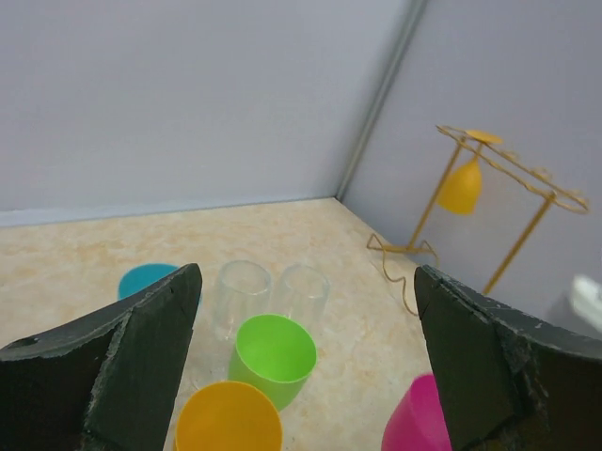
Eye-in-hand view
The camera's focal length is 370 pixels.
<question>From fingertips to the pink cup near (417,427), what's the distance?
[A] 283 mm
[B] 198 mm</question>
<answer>B</answer>
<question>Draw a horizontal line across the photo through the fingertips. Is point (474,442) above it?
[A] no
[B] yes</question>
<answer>A</answer>
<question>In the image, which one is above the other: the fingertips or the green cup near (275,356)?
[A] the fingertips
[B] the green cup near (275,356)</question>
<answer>A</answer>
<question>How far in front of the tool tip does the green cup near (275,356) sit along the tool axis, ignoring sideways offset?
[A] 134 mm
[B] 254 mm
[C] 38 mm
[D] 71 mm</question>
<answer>D</answer>
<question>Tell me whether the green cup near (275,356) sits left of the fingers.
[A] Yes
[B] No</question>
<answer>A</answer>
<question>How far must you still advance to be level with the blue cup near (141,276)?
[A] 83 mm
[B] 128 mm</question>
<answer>B</answer>
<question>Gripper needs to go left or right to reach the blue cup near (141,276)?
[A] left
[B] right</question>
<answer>A</answer>
